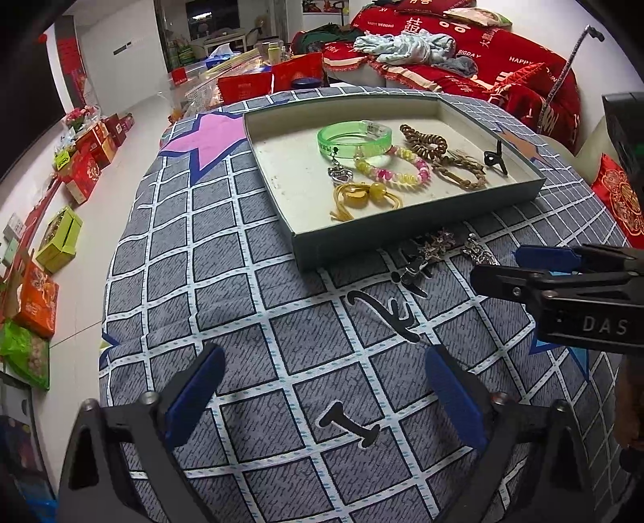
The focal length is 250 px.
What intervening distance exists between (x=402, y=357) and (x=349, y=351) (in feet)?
0.10

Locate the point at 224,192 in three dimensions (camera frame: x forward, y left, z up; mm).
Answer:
(202, 90, 75)

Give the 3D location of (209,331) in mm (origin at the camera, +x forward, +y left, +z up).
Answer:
(134, 69, -33)

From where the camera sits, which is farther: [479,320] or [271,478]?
[479,320]

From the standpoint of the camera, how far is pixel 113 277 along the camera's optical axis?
0.509ft

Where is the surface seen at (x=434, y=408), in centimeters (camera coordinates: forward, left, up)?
(11.0, -5.9, -7.2)

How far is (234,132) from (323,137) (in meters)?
0.14

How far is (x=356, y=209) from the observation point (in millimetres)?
183

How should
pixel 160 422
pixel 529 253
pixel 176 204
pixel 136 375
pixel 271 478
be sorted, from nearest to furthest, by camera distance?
pixel 160 422
pixel 271 478
pixel 136 375
pixel 529 253
pixel 176 204

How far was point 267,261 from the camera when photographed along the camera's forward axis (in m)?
0.16

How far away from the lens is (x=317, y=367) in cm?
12.5

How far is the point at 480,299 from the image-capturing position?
0.14m

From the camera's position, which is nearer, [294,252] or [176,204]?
[294,252]

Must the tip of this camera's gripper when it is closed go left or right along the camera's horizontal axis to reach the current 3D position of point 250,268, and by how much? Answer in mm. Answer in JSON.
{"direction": "left", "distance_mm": 49}

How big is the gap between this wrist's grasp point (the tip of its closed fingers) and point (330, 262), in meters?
0.05

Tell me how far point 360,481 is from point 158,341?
5.65 inches

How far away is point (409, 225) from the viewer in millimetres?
154

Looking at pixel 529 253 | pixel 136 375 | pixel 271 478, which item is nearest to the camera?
pixel 271 478

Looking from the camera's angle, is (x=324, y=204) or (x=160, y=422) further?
(x=324, y=204)

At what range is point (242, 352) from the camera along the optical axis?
12.9 cm

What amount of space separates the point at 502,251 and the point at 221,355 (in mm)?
212

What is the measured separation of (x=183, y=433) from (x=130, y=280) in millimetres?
151

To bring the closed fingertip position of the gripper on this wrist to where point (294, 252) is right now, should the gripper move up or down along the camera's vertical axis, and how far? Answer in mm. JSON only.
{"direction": "up", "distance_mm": 47}

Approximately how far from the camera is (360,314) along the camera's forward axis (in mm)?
141

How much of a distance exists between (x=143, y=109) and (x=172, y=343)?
432.3cm

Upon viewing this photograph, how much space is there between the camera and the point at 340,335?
13.5cm

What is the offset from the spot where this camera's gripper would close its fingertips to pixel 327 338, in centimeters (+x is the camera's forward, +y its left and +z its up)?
(0.3, -0.1, 0.0)
